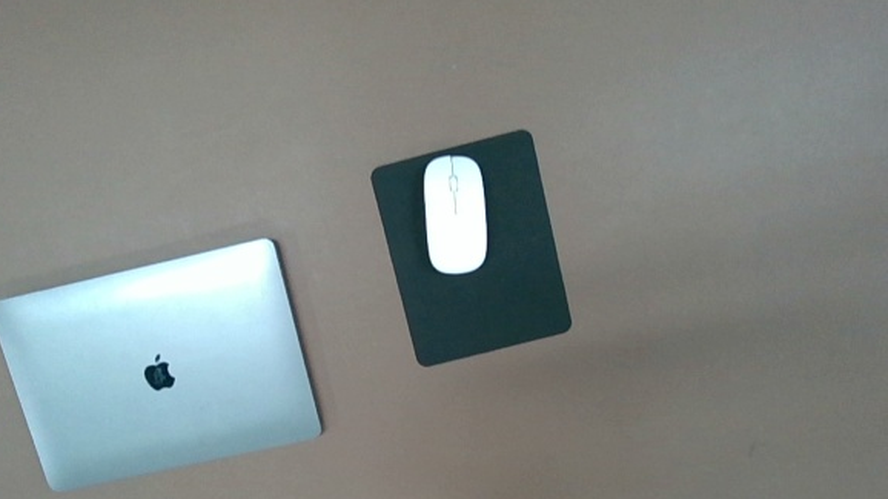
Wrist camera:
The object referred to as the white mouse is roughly one hundred thirteen millimetres long.
